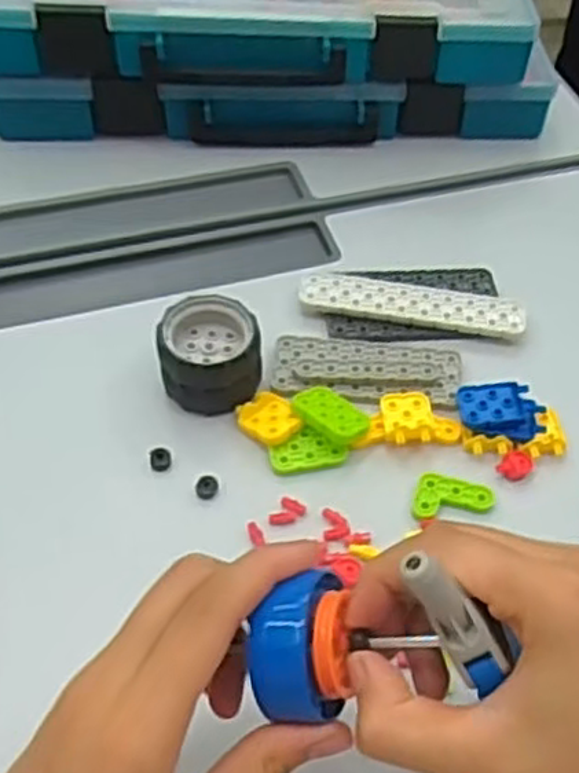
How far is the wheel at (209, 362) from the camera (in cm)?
44.8
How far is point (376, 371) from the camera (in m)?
0.467
